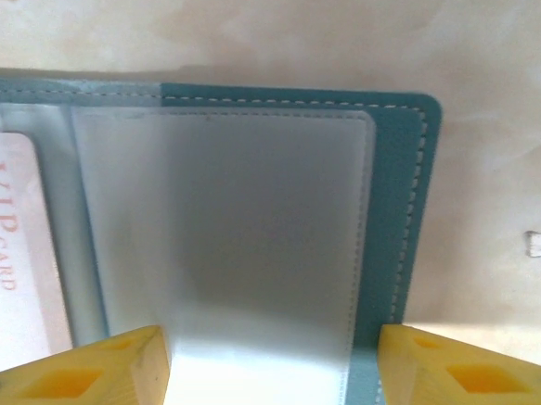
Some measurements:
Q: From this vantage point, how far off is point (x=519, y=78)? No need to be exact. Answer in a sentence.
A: The distance from the camera to point (x=519, y=78) is 8 cm.
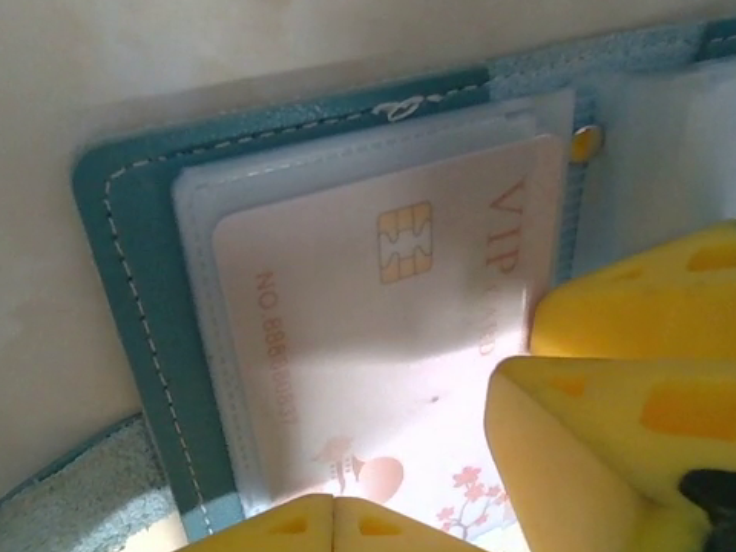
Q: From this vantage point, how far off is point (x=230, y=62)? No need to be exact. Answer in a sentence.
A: The distance from the camera to point (x=230, y=62) is 7 cm.
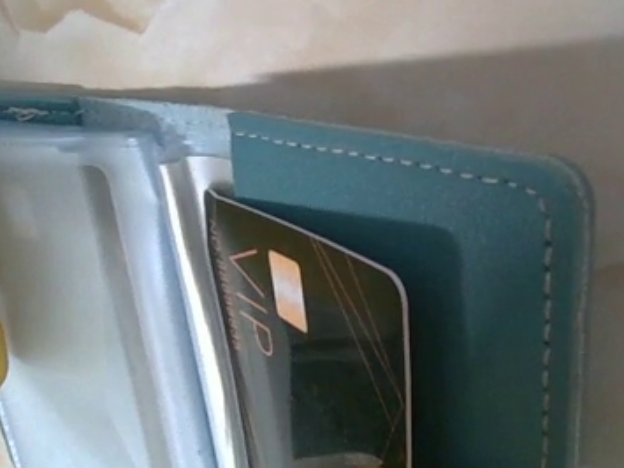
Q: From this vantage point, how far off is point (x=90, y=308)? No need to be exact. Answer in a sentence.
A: The distance from the camera to point (x=90, y=308) is 14 cm.
